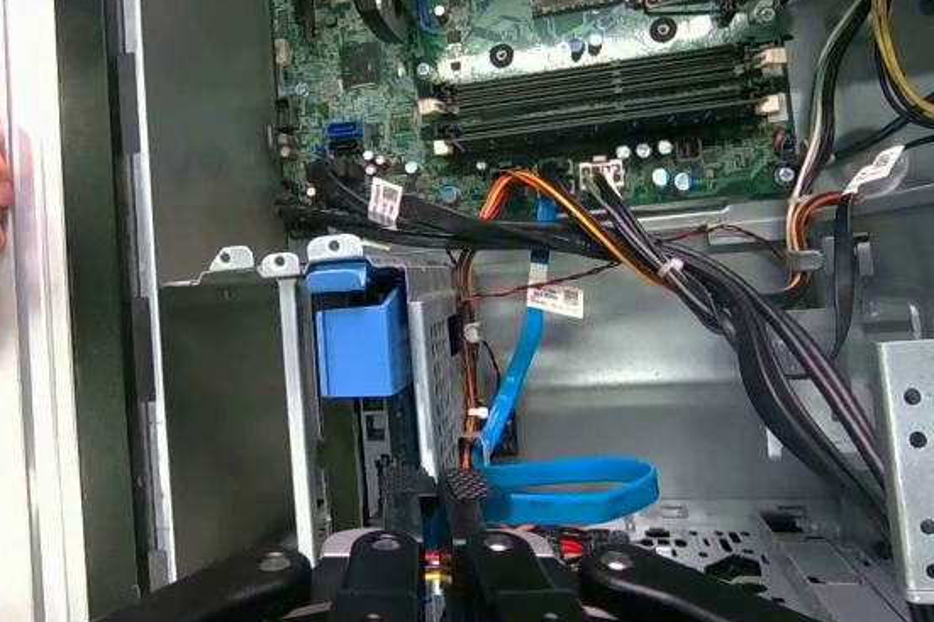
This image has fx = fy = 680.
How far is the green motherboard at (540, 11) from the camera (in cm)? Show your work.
Physical size: about 24.5 cm
Opposite edges: (275, 22), (780, 2)
Size in the image = sqrt((780 - 275)^2 + (22 - 2)^2) = 505 px
Depth = focal length * physical size / size in the image = 680 * 24.5 / 505 = 33.0 cm
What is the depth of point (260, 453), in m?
0.306
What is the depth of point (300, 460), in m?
0.204
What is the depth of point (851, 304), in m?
0.227
